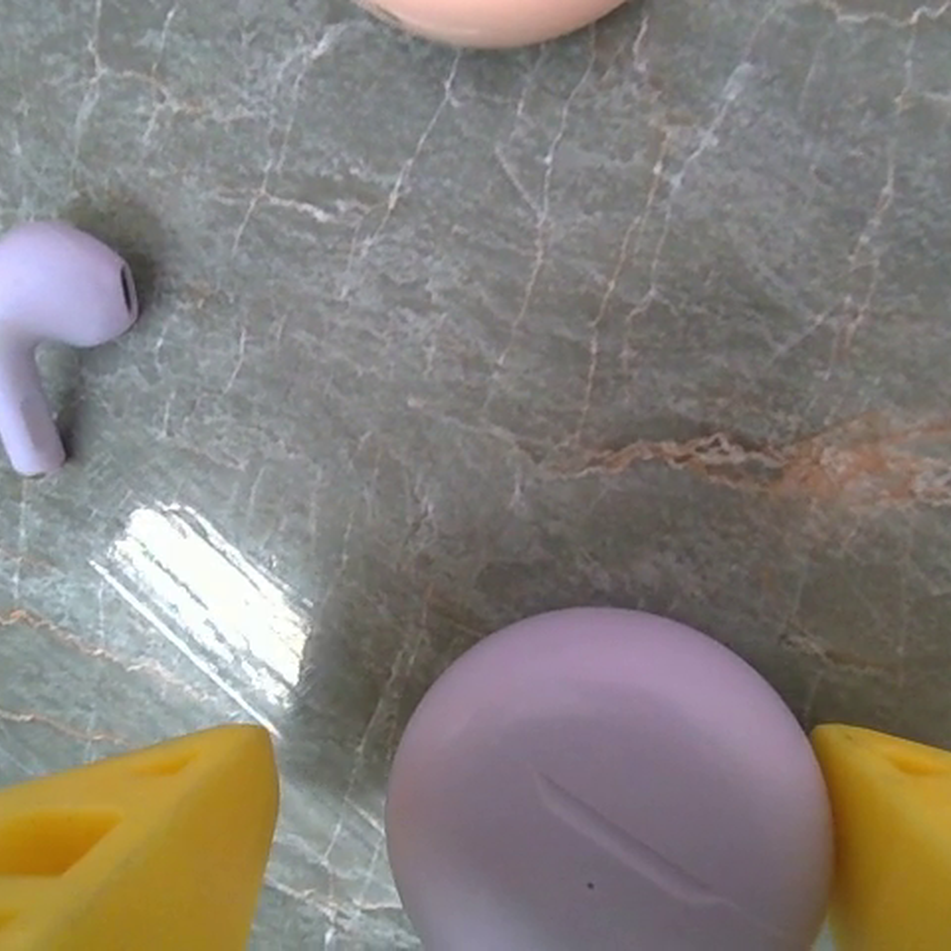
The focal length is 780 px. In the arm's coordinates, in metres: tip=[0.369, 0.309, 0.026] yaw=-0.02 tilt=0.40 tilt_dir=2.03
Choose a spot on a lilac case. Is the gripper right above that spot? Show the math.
Lilac case: at (607, 781)
Going straight down, the gripper lands at: (538, 760)
Error right in the picture: about 0.010 m
Error up in the picture: about 0.006 m (as if seen from straight overhead; perspective puts the point's pixel below the landing spot)
Picture right, in the arm's axes = (cos(yaw), sin(yaw)) = (cos(-0.02), sin(-0.02)) = (1.000, -0.020)
Picture up, in the arm's axes = (-sin(yaw), cos(yaw)) = (0.020, 1.000)
Move = error right * picture right + error up * picture up = 0.010 * (1.000, -0.020) + 0.006 * (0.020, 1.000) = (0.010, 0.006) m
New position = tip + move = (0.369, 0.309) + (0.010, 0.006) = (0.379, 0.315) m
Length of the move = sqrt(0.010^2 + 0.006^2) = 0.012 m
Lined up (within 0.02 m)? 0.012 < 0.02, so yes
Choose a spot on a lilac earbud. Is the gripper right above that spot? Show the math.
Lilac earbud: at (32, 327)
Going straight down, the gripper lands at: (538, 760)
Error right in the picture: about -0.060 m
Error up in the picture: about 0.052 m
Picture right, in the arm's axes = (cos(yaw), sin(yaw)) = (cos(-0.02), sin(-0.02)) = (1.000, -0.020)
Picture up, in the arm's axes = (-sin(yaw), cos(yaw)) = (0.020, 1.000)
Move = error right * picture right + error up * picture up = -0.060 * (1.000, -0.020) + 0.052 * (0.020, 1.000) = (-0.059, 0.053) m
New position = tip + move = (0.369, 0.309) + (-0.059, 0.053) = (0.310, 0.362) m
Length of the move = sqrt((-0.059)^2 + 0.053^2) = 0.079 m
Lined up (within 0.02 m)? 0.079 >= 0.02, so no
